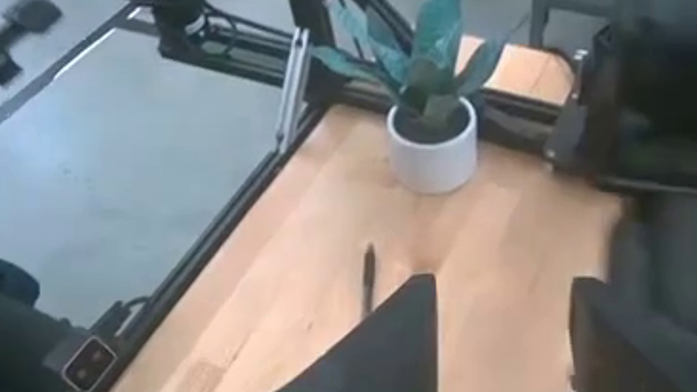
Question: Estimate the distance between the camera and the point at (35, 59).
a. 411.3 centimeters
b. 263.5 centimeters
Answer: b.

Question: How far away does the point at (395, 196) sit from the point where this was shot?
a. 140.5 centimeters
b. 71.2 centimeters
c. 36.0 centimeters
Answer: b.

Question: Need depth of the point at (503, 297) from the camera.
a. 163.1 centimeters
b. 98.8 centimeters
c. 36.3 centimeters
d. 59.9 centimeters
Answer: d.

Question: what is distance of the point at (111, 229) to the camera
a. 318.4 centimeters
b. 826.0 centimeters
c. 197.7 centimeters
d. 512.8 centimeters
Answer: c.

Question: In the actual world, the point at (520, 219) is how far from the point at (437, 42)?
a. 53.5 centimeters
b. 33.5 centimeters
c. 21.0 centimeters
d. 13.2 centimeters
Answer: c.

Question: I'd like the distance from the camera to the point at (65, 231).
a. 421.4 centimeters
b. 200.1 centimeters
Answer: b.

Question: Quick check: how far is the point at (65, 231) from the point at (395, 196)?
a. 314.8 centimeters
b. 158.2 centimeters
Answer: b.

